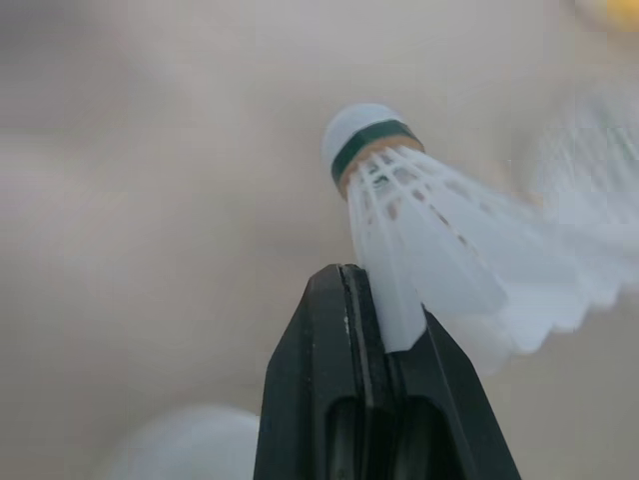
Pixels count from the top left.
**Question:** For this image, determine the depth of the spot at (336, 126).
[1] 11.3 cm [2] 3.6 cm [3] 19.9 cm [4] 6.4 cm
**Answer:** 1

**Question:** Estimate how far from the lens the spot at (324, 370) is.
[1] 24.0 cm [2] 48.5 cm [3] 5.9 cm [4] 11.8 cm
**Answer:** 3

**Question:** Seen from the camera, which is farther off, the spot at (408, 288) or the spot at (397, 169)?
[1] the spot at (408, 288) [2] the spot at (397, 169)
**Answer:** 2

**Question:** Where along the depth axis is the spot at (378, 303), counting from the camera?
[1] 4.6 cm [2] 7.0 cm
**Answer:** 2

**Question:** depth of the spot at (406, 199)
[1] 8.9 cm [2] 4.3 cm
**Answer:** 1

